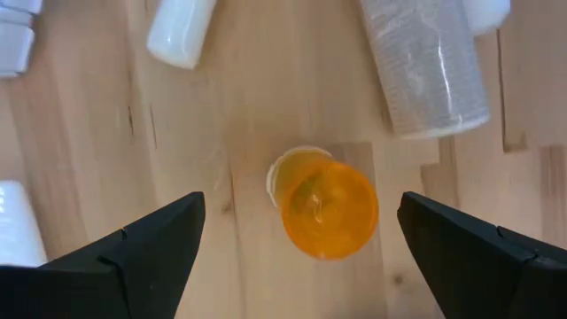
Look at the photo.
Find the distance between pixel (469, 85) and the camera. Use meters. 0.140 m
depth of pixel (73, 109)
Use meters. 0.172 m
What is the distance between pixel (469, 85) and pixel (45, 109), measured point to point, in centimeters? 23.5 cm
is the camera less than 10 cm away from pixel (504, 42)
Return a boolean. false
